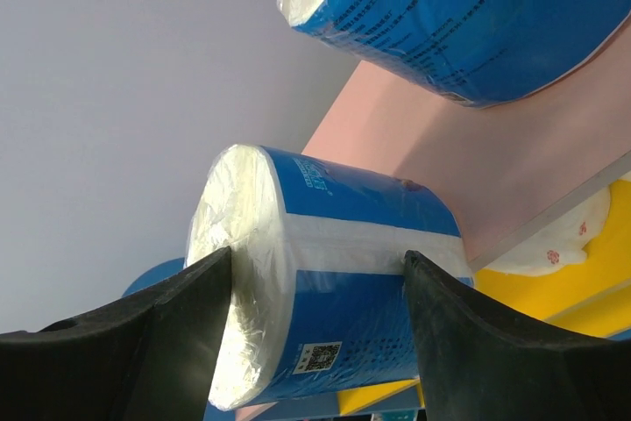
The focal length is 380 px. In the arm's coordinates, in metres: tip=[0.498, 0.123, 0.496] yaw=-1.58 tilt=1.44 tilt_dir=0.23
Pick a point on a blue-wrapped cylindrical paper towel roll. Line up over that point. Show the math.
Blue-wrapped cylindrical paper towel roll: pixel (349, 220)
Spot straight below the gripper: (318, 256)
Gap right in the picture ≈ 0.018 m
Gap up in the picture ≈ 0.009 m
Picture right, in the arm's axes = (cos(yaw), sin(yaw)) = (cos(-1.58), sin(-1.58)) = (-0.009, -1.000)
Picture up, in the arm's axes = (-sin(yaw), cos(yaw)) = (1.000, -0.009)
Move = gap right · picture right + gap up · picture up = 0.018 · (-0.009, -1.000) + 0.009 · (1.000, -0.009) = (0.009, -0.018) m
New position = tip + move = (0.498, 0.123) + (0.009, -0.018) = (0.507, 0.105) m
Distance to move = √(0.009² + (-0.018)²) = 0.02012 m
Lined up before the move (within 0.02 m)? 0.02012 ≥ 0.02, so no
